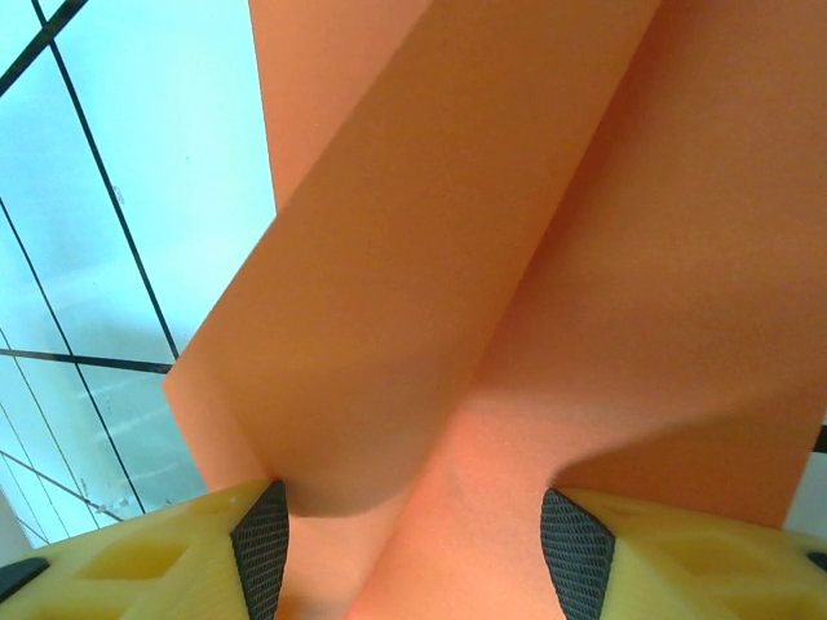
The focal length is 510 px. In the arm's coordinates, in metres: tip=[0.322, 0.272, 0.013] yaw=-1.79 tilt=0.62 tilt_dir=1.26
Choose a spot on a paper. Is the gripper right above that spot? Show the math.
Paper: pixel (517, 258)
Going straight down, the gripper lands at: (458, 468)
Gap right in the picture ≈ 0.012 m
Gap up in the picture ≈ 0.047 m
Picture right, in the arm's axes = (cos(yaw), sin(yaw)) = (cos(-1.79), sin(-1.79)) = (-0.217, -0.976)
Picture up, in the arm's axes = (-sin(yaw), cos(yaw)) = (0.976, -0.217)
Move = gap right * picture right + gap up * picture up = 0.012 * (-0.217, -0.976) + 0.047 * (0.976, -0.217) = (0.043, -0.022) m
Target = tip + move = (0.322, 0.272) + (0.043, -0.022) = (0.365, 0.250) m
Length of the move = sqrt(0.043^2 + (-0.022)^2) = 0.048 m
Lined up (within 0.02 m)? 0.048 >= 0.02, so no
